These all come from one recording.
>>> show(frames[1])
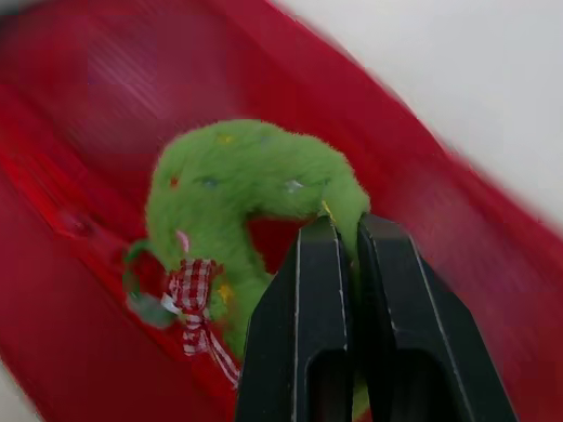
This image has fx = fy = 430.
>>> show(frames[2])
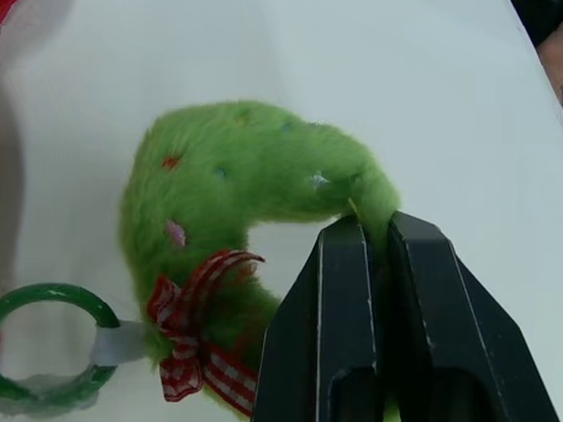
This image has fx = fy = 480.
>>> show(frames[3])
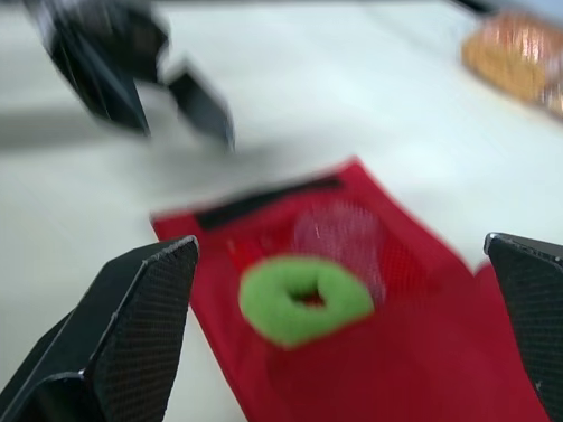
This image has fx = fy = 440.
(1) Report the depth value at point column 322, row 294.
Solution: approx. 9.7 inches
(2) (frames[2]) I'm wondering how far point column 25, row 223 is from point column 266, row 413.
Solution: approx. 3.8 inches
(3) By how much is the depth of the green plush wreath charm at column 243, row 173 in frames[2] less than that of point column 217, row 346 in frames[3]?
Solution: 5.2 inches
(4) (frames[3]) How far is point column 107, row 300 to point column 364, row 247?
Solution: approx. 9.6 inches
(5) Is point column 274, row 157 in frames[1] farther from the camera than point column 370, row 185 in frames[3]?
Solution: no
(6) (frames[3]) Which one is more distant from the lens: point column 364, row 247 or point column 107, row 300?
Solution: point column 364, row 247
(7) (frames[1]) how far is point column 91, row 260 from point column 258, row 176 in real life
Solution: approx. 2.8 inches
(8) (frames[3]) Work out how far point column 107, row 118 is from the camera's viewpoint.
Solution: approx. 10.8 inches
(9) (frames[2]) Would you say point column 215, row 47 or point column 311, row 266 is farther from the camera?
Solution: point column 215, row 47
